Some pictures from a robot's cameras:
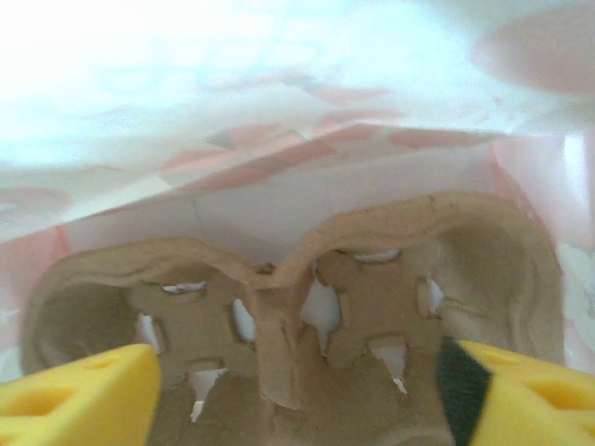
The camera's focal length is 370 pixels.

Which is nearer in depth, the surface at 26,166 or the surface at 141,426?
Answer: surface at 141,426
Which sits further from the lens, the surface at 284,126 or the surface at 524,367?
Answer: surface at 284,126
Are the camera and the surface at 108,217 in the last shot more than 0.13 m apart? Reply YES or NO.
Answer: YES
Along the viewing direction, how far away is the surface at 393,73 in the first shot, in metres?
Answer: 0.156
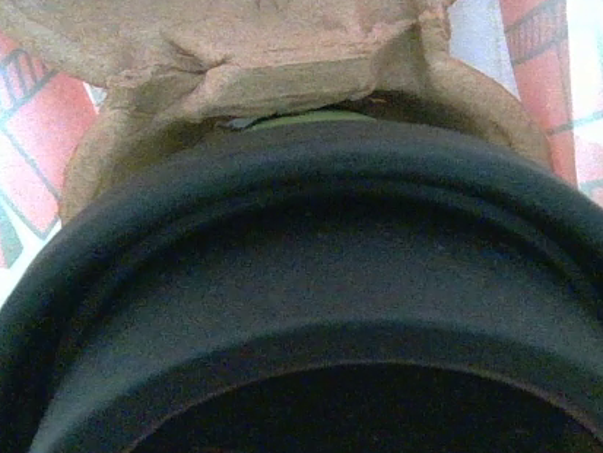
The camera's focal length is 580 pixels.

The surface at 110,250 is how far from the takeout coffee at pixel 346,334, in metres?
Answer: 0.031
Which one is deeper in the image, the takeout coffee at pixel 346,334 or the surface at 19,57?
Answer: surface at 19,57
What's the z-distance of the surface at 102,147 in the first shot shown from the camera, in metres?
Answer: 0.168
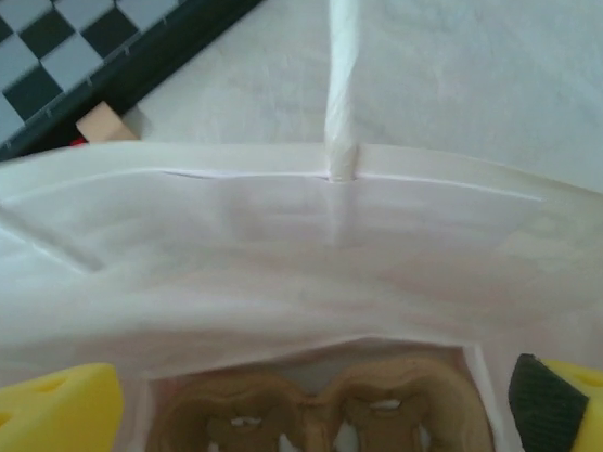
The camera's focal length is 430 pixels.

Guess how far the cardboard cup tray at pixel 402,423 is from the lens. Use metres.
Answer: 0.279
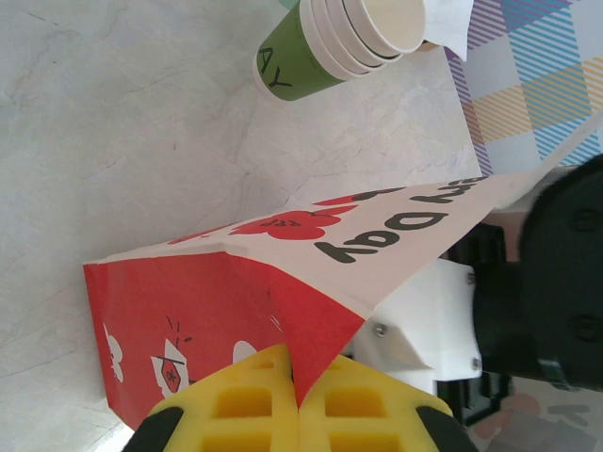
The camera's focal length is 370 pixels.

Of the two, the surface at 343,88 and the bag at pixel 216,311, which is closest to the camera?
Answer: bag at pixel 216,311
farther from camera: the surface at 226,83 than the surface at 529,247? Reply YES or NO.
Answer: YES
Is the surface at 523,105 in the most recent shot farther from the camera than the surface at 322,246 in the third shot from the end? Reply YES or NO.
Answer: YES
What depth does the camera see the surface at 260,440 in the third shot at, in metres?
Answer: 0.290
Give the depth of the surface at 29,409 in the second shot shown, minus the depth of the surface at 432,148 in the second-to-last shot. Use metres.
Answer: -0.268
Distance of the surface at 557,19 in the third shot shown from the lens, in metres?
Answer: 0.359
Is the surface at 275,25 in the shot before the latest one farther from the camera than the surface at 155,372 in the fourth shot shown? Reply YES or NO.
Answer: YES
